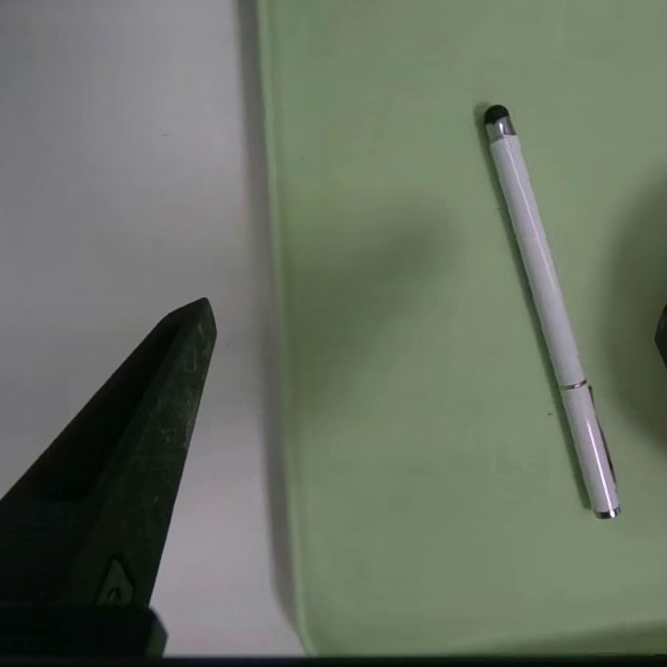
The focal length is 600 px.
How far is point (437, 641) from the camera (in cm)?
20.4
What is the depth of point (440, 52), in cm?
19.2
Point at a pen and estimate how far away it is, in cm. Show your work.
Position in the image: (549, 310)
Edges: (493, 105), (610, 518)
Size in pixels = √((610 - 493)² + (518 - 105)²) = 429 px
Physical size ≈ 14.4 cm
Depth = focal length × physical size / size in pixels = 600 × 14.4 / 429 = 20.1 cm
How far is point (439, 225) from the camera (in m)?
0.195
